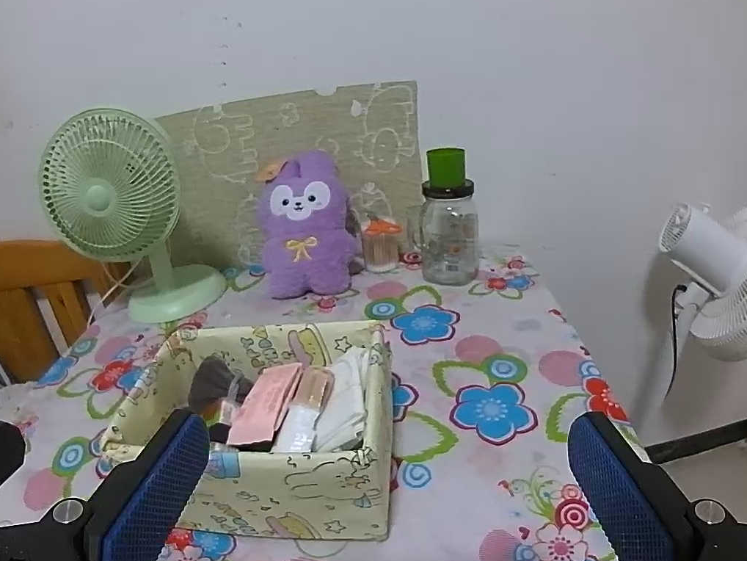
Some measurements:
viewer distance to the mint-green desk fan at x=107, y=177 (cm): 47.0
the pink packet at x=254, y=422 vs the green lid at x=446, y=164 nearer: pink packet
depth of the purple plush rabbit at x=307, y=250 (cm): 61.7
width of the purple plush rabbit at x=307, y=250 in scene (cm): 12.4
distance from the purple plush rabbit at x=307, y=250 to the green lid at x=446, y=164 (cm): 22.1
